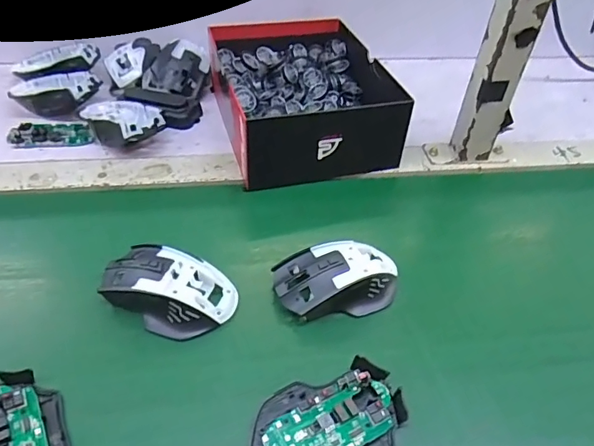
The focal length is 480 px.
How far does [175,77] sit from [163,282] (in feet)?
1.147

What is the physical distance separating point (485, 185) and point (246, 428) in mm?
404

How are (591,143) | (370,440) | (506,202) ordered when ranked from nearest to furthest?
(370,440)
(506,202)
(591,143)

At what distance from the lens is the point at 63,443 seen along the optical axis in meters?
0.329

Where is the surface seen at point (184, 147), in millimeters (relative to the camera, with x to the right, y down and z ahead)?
(-137, -92, 589)

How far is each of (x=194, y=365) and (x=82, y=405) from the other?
84mm

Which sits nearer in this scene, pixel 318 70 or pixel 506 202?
pixel 506 202

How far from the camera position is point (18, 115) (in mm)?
624

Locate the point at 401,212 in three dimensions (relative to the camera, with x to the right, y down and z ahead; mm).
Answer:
(130, -13, 600)

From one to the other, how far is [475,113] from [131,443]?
1.532ft

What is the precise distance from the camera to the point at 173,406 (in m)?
0.358

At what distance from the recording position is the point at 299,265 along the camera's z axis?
1.416 ft

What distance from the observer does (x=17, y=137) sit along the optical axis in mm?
569

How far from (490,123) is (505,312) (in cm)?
21.5

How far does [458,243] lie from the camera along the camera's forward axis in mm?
577

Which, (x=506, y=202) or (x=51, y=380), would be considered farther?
(x=506, y=202)

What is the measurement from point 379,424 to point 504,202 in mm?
343

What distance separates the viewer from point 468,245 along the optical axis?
1.888 feet

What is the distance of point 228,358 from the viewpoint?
0.389 meters

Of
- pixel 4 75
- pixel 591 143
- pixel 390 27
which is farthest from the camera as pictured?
pixel 390 27

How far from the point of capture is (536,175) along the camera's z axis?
1.878 ft

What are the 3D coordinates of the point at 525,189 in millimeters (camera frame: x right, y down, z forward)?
(271, -40, 574)

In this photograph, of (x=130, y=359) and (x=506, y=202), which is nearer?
(x=130, y=359)
